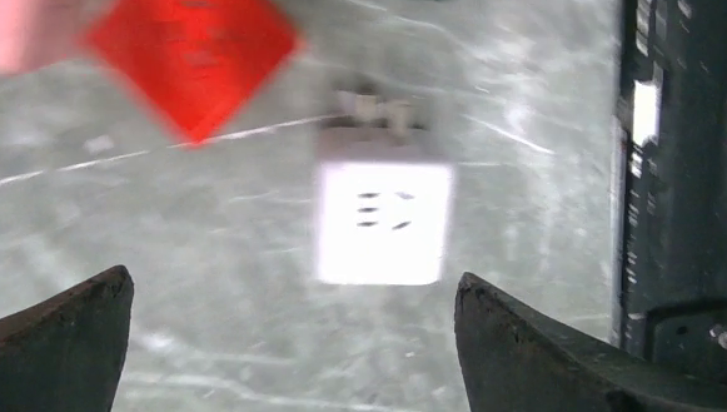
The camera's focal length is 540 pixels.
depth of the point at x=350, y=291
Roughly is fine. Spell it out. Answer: Thirty centimetres.
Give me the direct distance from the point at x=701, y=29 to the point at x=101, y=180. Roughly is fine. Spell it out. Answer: Thirty centimetres.
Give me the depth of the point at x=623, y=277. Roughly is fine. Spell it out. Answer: Thirty-one centimetres.
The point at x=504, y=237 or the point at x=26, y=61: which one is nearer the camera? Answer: The point at x=26, y=61.
